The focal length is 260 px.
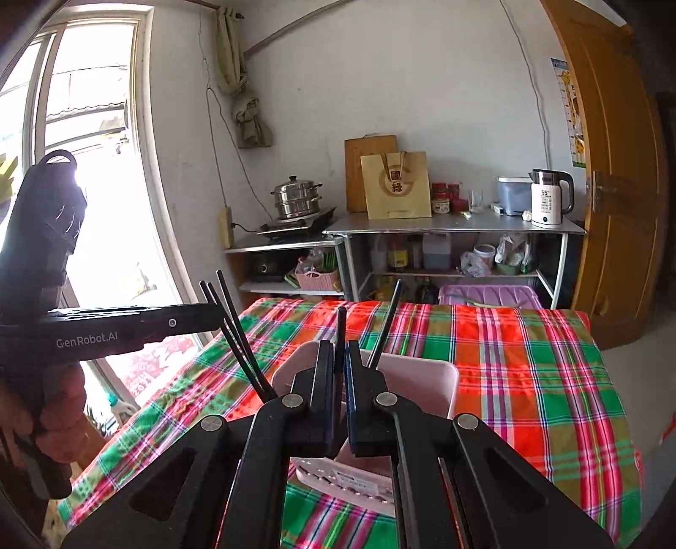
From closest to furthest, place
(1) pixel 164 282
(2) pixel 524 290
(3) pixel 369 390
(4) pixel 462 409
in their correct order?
(3) pixel 369 390 → (4) pixel 462 409 → (2) pixel 524 290 → (1) pixel 164 282

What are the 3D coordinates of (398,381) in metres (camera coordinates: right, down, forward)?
(0.056, 0.088, 0.218)

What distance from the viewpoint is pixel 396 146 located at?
4.100ft

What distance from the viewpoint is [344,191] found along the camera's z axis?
1509 millimetres

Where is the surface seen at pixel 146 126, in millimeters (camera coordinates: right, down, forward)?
(-971, -805, 877)

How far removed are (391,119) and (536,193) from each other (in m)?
0.87

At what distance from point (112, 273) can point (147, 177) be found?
7.416ft

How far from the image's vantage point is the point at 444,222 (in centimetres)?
104.0

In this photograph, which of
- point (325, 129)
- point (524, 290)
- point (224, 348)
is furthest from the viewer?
point (325, 129)

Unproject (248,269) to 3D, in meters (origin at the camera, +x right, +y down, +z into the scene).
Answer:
(-0.554, -0.091, 1.581)

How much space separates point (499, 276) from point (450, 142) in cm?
76.7

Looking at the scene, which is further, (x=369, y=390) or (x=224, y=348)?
(x=224, y=348)

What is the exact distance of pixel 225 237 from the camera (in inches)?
54.32

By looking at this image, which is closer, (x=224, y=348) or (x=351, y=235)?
(x=224, y=348)

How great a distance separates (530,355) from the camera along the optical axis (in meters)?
0.32

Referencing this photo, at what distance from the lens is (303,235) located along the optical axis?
1244 millimetres

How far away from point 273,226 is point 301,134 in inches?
25.86

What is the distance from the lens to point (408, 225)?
108.3 centimetres

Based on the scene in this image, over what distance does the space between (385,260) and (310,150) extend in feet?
2.69

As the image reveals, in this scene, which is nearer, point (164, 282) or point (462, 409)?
point (462, 409)

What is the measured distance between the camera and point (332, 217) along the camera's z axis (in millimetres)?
1547

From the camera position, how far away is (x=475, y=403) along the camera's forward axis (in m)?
0.28

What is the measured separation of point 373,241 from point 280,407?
138.3 cm
